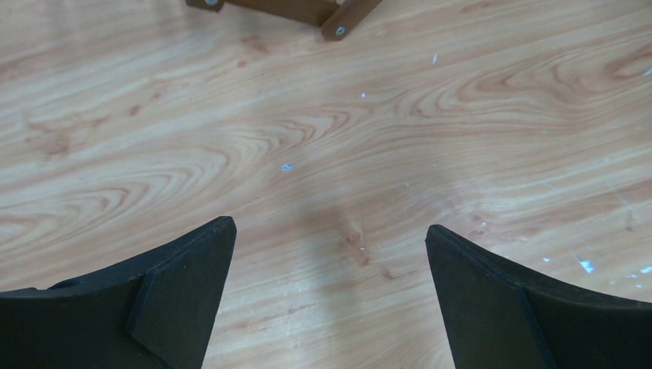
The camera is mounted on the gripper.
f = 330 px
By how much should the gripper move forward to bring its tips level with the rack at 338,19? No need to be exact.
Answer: Approx. 17cm.
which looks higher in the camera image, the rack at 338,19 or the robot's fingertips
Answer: The rack at 338,19.
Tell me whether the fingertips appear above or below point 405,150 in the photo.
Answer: Below.
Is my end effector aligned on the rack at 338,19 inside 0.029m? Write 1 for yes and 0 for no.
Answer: 1
